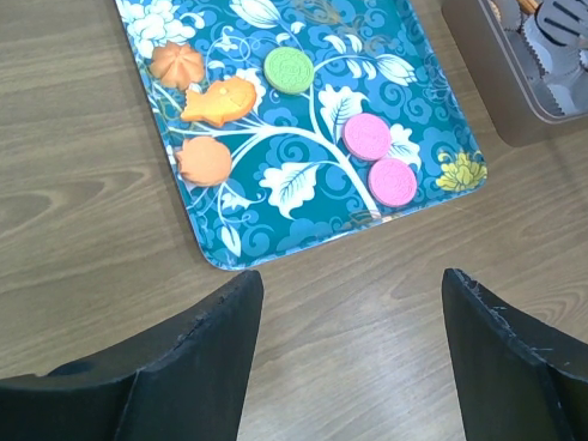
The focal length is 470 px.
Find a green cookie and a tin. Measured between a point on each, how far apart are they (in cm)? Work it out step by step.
Green cookie: at (288, 68), depth ≈ 40.2 cm
Tin: at (473, 11), depth ≈ 45.4 cm
Gap in the image plane ≈ 18.8 cm
Depth gap = 45.4 - 40.2 = 5.2 cm
Distance = √(gap in the image plane² + depth gap²) = √(18.8² + 5.2²) = 19.5 cm
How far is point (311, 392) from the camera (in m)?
0.342
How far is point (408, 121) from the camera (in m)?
0.434
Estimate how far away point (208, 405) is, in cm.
9.8
